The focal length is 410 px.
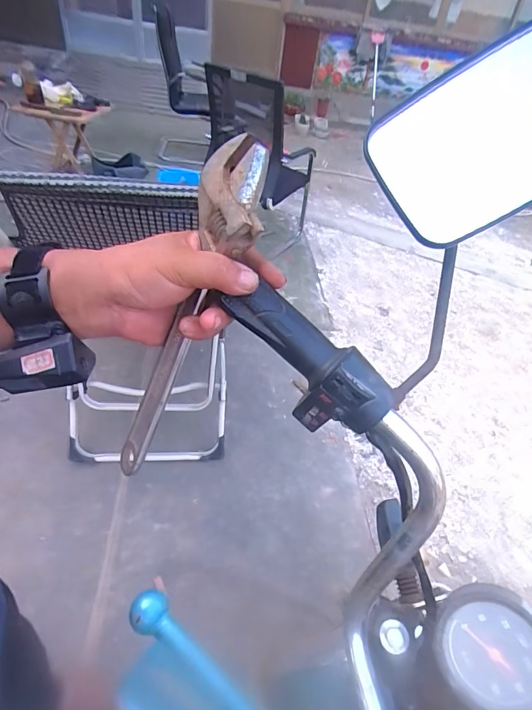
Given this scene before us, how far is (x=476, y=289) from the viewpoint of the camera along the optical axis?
2289 millimetres

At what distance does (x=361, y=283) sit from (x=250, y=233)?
221.3 cm

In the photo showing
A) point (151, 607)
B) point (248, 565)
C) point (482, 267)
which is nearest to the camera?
point (151, 607)

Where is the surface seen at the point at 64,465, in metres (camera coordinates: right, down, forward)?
(-0.672, 0.369, 1.371)

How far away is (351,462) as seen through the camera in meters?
1.509

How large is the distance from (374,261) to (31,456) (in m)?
2.046

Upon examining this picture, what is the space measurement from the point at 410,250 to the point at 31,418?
7.421 feet

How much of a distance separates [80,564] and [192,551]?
0.309m

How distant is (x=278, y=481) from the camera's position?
4.789 ft

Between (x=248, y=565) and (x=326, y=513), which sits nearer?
(x=248, y=565)

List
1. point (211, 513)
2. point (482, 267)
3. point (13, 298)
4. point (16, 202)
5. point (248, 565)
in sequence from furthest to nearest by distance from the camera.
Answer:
point (482, 267) > point (211, 513) > point (248, 565) > point (16, 202) > point (13, 298)

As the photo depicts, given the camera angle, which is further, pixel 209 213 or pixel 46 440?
pixel 46 440

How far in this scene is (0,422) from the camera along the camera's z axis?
1460 millimetres

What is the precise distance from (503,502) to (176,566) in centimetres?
114.3

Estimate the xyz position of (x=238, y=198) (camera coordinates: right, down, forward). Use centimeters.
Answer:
(-1.9, -10.6, 27.9)

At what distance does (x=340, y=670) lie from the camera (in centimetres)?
74.0

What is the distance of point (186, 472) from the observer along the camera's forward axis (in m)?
1.388

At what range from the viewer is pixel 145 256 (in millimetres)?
286

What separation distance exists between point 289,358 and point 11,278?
0.208 m

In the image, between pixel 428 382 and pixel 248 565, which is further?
pixel 428 382

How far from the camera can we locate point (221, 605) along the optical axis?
1.147 m

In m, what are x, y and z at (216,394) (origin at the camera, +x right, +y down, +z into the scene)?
(-0.166, 0.132, 1.384)

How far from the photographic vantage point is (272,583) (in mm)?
1165
